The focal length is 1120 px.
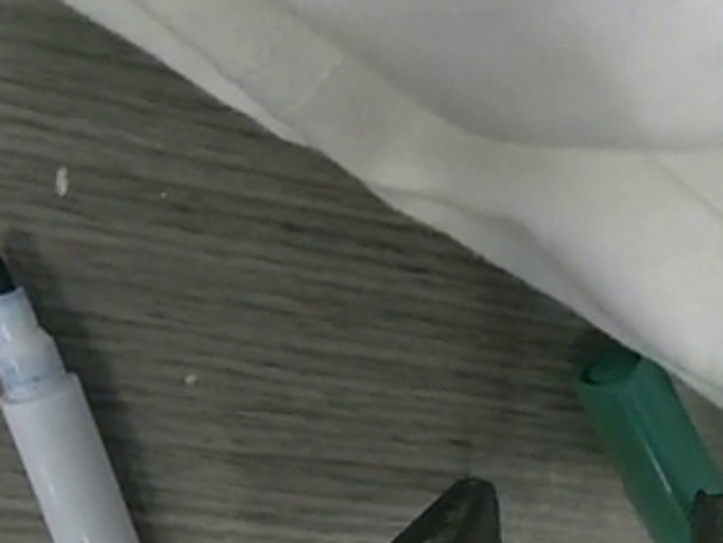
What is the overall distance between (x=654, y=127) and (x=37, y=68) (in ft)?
0.228

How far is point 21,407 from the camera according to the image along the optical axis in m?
0.139

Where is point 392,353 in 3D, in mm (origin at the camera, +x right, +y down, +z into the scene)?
(5, 11, 147)

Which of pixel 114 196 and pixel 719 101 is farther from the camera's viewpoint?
pixel 114 196

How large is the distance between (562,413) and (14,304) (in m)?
0.069

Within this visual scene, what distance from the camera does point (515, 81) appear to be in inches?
4.08

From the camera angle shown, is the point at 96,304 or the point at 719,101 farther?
the point at 96,304

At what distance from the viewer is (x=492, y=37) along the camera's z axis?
0.101 metres

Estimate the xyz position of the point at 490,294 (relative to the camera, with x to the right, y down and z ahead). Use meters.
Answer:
(0.017, 0.003, 0.145)

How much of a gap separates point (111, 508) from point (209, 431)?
0.015m

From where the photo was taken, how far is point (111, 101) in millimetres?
137

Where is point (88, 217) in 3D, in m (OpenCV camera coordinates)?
(-0.030, -0.006, 0.140)

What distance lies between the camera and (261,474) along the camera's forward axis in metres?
0.151

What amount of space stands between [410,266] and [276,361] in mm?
21

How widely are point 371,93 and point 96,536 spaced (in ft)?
0.222

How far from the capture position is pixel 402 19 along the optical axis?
0.098m

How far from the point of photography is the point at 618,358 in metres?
0.146

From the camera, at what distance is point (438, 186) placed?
124 mm

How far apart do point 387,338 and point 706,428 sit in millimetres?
48

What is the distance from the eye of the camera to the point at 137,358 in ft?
0.477
